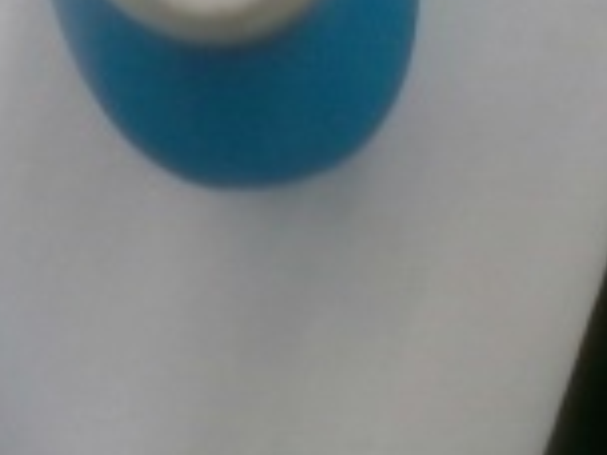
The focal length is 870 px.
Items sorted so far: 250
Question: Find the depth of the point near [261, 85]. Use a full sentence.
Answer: Seen from the camera, the point near [261, 85] lies at a depth of 11.2 cm.

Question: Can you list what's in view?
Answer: a rounded object on a pale surface

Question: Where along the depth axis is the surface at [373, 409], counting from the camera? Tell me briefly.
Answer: The surface at [373, 409] sits 29.1 cm from the camera.

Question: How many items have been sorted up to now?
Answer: 250 items

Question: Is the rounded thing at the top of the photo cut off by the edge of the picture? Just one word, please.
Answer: Yes

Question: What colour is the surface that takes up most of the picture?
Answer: The surface is a light grey or off-white.

